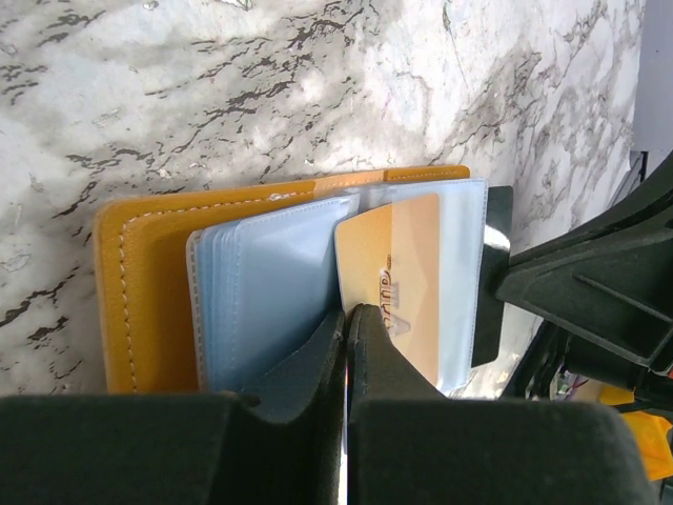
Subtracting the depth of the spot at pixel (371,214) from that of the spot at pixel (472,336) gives 5.8 cm.
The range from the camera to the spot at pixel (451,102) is 18.8 cm.
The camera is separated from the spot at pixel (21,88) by 8.2 cm.
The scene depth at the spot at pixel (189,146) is 10.7 cm.
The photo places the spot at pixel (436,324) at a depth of 18.2 cm.
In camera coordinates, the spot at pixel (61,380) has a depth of 9.6 cm.
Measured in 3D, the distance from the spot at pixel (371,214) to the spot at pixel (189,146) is 5.7 cm.
